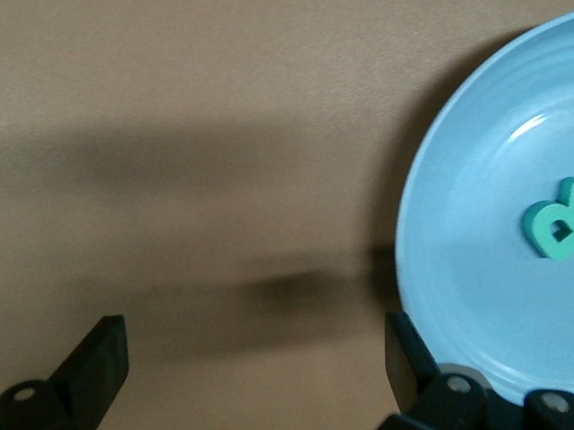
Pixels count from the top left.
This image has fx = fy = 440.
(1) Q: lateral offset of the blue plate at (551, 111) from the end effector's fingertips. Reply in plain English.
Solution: Something like 13.0 centimeters to the right.
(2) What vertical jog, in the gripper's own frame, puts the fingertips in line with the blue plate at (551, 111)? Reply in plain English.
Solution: Estimate: 7.7 centimeters up.
